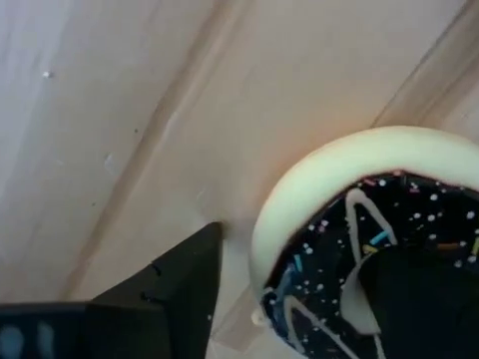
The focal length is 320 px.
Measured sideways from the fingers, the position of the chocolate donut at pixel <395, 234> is 0.9 inches to the right.
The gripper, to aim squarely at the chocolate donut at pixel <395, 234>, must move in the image up.
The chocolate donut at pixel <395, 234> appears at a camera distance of 3.2 inches.
